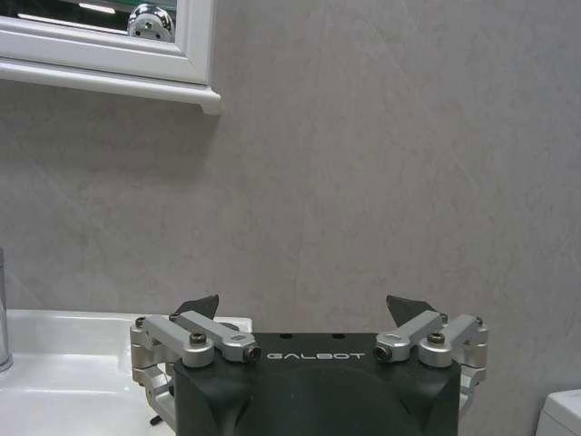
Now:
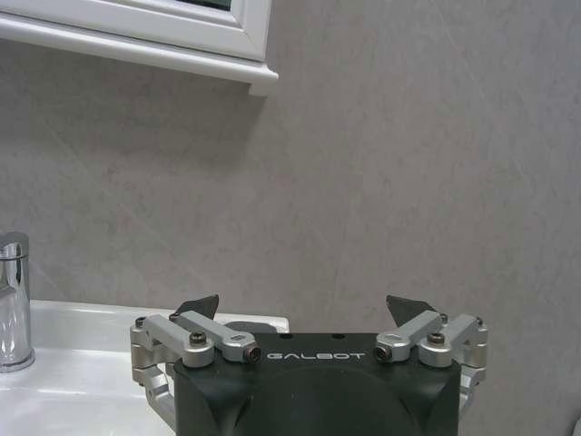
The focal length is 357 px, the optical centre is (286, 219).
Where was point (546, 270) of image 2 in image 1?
[498, 265]
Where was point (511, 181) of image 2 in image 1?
[457, 182]
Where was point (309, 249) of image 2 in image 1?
[269, 253]
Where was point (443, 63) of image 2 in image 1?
[383, 76]
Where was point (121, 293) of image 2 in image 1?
[95, 301]
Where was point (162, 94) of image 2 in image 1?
[125, 116]
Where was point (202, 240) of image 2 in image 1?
[168, 248]
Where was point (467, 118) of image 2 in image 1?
[410, 126]
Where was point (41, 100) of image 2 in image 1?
[14, 126]
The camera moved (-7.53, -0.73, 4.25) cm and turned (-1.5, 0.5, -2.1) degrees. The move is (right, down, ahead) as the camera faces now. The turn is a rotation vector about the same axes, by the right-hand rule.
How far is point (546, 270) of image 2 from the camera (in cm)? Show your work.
Same point in image 1: (498, 265)
Lens distortion: small
Corrected for the turn = (498, 265) rotated by (1.5, -0.5, 2.1) degrees = (491, 263)
Shift in x = 491 − 546 = -55 px
Pixels from centre = 491 − 286 = 205 px
Depth = (focal length × move right − pixels from centre × move ahead) / shift = (357 × (-7.53) − 205 × 4.25) / (-55) = (-2688.21 − 871.25) / (-55) = -3559.46 / (-55) = 64.7 cm
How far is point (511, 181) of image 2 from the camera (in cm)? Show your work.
Same point in image 1: (457, 182)
Lens distortion: small
Corrected for the turn = (457, 182) rotated by (1.5, -0.5, 2.1) degrees = (455, 179)
Shift in x = 455 − 511 = -56 px
Pixels from centre = 455 − 286 = 169 px
Depth = (focal length × move right − pixels from centre × move ahead) / shift = (357 × (-7.53) − 169 × 4.25) / (-56) = (-2688.21 − 718.25) / (-56) = -3406.46 / (-56) = 60.8 cm
